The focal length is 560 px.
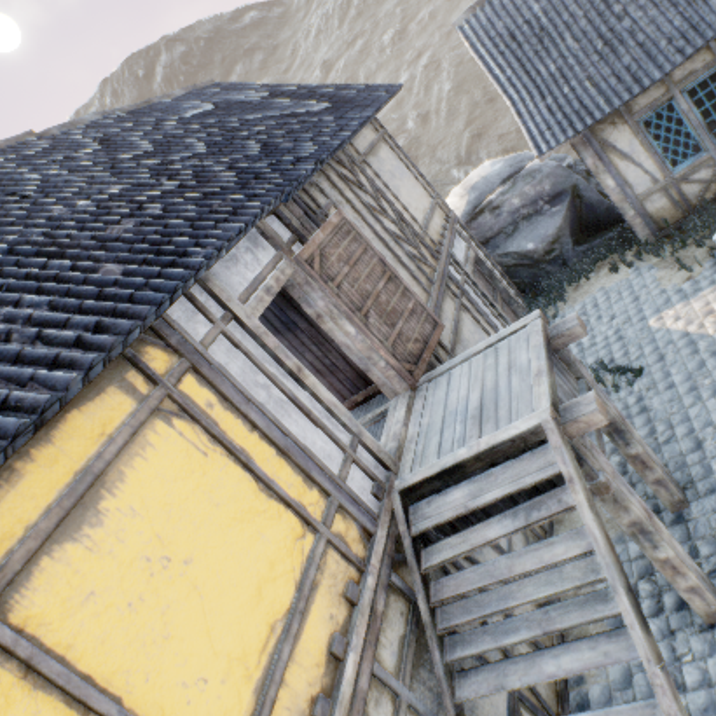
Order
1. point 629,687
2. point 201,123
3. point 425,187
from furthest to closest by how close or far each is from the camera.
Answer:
point 425,187
point 201,123
point 629,687

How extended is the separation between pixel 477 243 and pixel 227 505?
965 cm

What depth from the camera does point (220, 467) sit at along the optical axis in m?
4.42

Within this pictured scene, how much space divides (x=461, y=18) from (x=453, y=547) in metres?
11.1

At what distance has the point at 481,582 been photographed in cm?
488

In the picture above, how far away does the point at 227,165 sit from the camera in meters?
6.55

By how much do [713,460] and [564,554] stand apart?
3.78m

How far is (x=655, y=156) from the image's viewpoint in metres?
10.3

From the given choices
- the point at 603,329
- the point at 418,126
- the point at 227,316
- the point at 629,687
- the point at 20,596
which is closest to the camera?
the point at 20,596

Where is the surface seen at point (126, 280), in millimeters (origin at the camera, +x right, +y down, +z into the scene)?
(-1658, -583, 4057)

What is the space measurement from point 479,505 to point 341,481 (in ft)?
4.11

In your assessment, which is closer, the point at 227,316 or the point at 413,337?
the point at 227,316

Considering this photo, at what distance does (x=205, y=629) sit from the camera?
12.4 ft

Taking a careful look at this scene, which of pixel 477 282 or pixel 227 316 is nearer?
pixel 227 316

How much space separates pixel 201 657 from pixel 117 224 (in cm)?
358

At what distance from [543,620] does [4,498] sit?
3.80m

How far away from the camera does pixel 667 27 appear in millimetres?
9027

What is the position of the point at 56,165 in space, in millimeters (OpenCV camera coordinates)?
(-3720, -2422, 6843)

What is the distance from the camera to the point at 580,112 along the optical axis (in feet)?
32.5

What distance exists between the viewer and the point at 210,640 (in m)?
3.78

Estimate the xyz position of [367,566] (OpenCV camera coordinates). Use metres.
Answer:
(0.10, 1.75, 5.05)

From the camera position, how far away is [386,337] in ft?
22.6

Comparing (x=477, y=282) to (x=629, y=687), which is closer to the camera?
(x=629, y=687)
